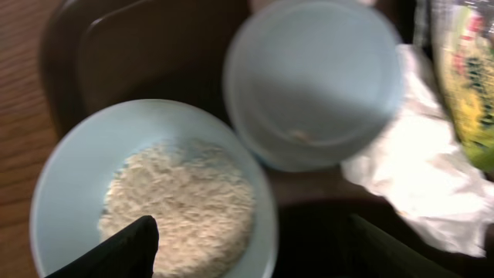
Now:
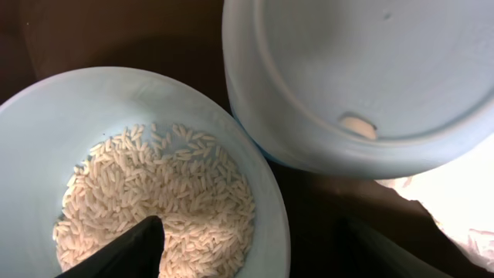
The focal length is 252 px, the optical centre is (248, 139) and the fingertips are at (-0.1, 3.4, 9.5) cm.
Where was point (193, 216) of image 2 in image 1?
[206, 210]
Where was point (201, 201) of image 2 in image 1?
[212, 198]
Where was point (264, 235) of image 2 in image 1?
[261, 226]
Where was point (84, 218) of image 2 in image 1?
[123, 212]
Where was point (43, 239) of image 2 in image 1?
[91, 228]
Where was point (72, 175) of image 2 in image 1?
[112, 179]
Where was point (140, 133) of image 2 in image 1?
[165, 146]
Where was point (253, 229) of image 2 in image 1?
[253, 220]
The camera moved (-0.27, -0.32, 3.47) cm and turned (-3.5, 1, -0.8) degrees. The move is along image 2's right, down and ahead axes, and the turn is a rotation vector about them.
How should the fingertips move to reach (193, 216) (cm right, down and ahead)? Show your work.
Match in image 1: (206, 210)
Lens distortion: small
Corrected for the turn = (206, 210) rotated by (3.5, -1, 0.8) degrees = (201, 193)
Disparity in y = 193 - 216 = -23 px
Pixels from centre = 193 - 139 = 54 px
Depth = (focal length * move down - pixels from centre * move ahead) / disparity = (252 * (-0.32) - 54 * 3.47) / (-23) = (-80.64 - 187.38) / (-23) = -268.02 / (-23) = 11.7 cm
Right of the camera = (x - centre x) * depth / focal length = (193 - 248) * 11.7 / 252 = -2.6 cm
Down from the camera = (y - centre y) * depth / focal length = (216 - 139) * 11.7 / 252 = 3.6 cm
From the fingertips = (right, down, depth) - fingertips = (-2.6, 3.6, 11.7) - (-0.1, 3.4, 9.5) = (-2.5, 0.2, 2.2) cm
Between the fingers? no
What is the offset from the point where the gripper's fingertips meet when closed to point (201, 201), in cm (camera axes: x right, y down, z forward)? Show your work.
Match in image 1: (212, 198)
Lens distortion: small
Corrected for the turn = (212, 198) rotated by (3.5, -1, 0.8) degrees = (207, 182)
Disparity in y = 182 - 201 = -19 px
Pixels from centre = 182 - 139 = 43 px
Depth = (focal length * move down - pixels from centre * move ahead) / disparity = (252 * (-0.32) - 43 * 3.47) / (-19) = (-80.64 - 149.21) / (-19) = -229.85 / (-19) = 12.1 cm
Right of the camera = (x - centre x) * depth / focal length = (201 - 248) * 12.1 / 252 = -2.3 cm
Down from the camera = (y - centre y) * depth / focal length = (201 - 139) * 12.1 / 252 = 3.0 cm
From the fingertips = (right, down, depth) - fingertips = (-2.3, 3.0, 12.1) - (-0.1, 3.4, 9.5) = (-2.2, -0.4, 2.6) cm
Between the fingers? no
